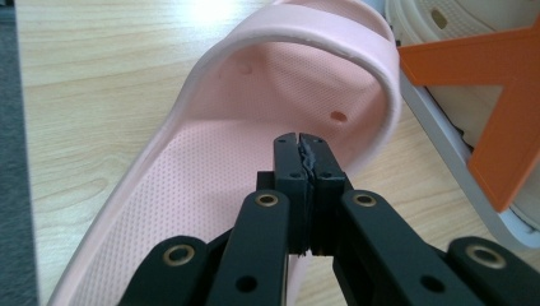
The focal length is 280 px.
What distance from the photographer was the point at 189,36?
0.19 m

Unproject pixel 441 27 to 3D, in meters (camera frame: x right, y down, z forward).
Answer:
(0.127, -0.093, 0.204)

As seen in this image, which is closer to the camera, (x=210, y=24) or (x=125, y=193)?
(x=125, y=193)

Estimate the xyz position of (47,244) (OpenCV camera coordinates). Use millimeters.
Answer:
(-94, 39, 116)

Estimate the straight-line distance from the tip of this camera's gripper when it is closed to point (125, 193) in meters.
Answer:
0.07

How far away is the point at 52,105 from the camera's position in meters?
0.14

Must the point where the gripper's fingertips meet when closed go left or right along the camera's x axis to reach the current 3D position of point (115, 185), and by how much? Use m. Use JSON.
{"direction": "left", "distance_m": 0.085}

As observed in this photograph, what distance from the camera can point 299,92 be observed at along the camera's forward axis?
0.516ft

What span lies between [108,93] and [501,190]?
0.25 metres

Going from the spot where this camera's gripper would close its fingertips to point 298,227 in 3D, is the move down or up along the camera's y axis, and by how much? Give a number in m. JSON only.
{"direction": "down", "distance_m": 0.020}

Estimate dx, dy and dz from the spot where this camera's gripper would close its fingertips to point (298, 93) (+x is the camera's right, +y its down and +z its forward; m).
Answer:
(0.006, -0.036, 0.046)

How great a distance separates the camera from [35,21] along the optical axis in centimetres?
15.8

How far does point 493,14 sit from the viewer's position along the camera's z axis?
17.4cm

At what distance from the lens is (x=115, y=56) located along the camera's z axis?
0.535 feet

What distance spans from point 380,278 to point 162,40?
0.600ft

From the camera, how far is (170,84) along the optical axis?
0.17 meters

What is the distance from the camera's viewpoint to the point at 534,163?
0.16 m

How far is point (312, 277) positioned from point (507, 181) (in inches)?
5.58

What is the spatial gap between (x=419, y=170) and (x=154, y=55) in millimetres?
196

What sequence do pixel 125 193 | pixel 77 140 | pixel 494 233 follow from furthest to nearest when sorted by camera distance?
pixel 494 233
pixel 77 140
pixel 125 193

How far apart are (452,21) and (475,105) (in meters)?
0.06

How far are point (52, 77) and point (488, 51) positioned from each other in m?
0.25

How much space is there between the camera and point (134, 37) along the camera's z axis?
0.17 m

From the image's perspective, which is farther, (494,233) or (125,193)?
(494,233)

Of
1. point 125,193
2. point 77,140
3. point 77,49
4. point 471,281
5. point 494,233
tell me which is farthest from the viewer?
point 494,233

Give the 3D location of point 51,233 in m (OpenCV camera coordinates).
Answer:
(-0.094, 0.035, 0.118)
